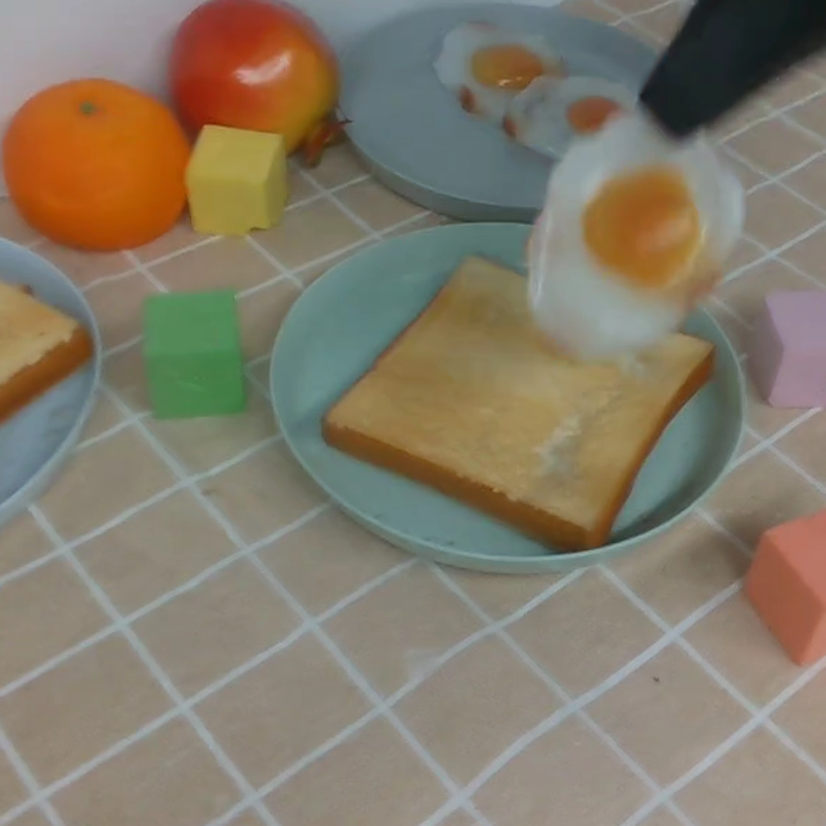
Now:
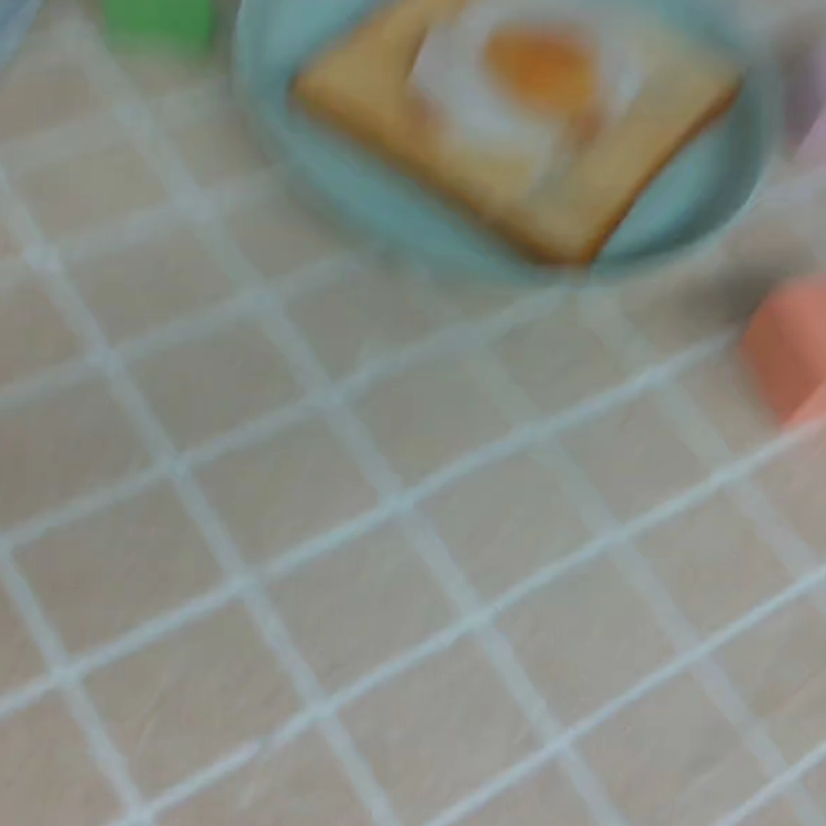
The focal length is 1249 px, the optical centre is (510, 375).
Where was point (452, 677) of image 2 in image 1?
out of view
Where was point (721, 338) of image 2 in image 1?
[728, 590]
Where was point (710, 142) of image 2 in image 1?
[691, 414]
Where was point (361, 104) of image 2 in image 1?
[378, 443]
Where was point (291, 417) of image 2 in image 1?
[357, 731]
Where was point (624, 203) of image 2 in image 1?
[618, 487]
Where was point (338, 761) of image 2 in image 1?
out of view
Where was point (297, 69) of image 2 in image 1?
[327, 414]
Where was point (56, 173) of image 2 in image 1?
[123, 547]
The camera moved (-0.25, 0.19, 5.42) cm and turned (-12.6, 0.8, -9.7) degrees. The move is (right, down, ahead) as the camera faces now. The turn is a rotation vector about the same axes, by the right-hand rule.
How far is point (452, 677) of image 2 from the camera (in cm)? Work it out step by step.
In image 1: out of view, so can't triangulate
Depth ≈ 33.9 cm
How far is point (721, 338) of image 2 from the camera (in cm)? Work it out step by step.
In image 1: (728, 590)
Lens distortion: small
Without the rotation = (728, 590) rotated by (12.6, -0.8, 9.7) degrees = (691, 346)
Parallax in x = 691 - 721 = -30 px
Pixels from centre = 691 - 510 = 181 px
Depth = (focal length · move right - pixels from centre · move ahead) / parallax = (1249 · (-0.25) - 181 · 5.42) / (-30) = (-312.25 - 981.02) / (-30) = -1293.27 / (-30) = 43.1 cm
